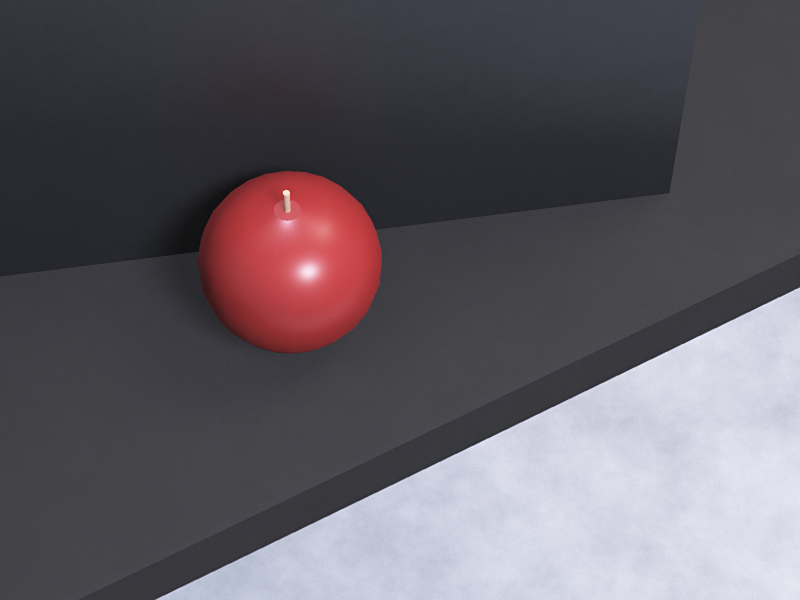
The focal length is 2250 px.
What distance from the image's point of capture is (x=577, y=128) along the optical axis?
2.856 ft

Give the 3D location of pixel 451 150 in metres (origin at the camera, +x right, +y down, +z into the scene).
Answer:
(0.020, -0.058, 0.869)

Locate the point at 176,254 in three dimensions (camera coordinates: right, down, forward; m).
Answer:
(-0.089, -0.018, 0.894)

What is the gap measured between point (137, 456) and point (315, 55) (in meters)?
0.16

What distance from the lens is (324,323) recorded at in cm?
83.0

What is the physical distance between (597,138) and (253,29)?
0.16 m

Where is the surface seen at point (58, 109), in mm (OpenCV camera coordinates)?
(-123, -69, 813)

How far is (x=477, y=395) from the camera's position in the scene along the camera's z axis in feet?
2.81

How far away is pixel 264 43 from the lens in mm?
803

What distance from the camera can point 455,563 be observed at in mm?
1617

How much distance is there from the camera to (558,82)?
0.85 meters

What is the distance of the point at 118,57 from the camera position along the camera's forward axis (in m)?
0.80

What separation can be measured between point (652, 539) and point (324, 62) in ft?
2.88

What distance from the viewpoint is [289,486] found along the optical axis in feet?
2.73

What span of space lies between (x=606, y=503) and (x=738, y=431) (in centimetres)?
12.0

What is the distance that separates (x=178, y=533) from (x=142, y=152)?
0.14 metres

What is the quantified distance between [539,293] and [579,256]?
2.5cm

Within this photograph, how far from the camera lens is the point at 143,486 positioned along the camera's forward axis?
831mm
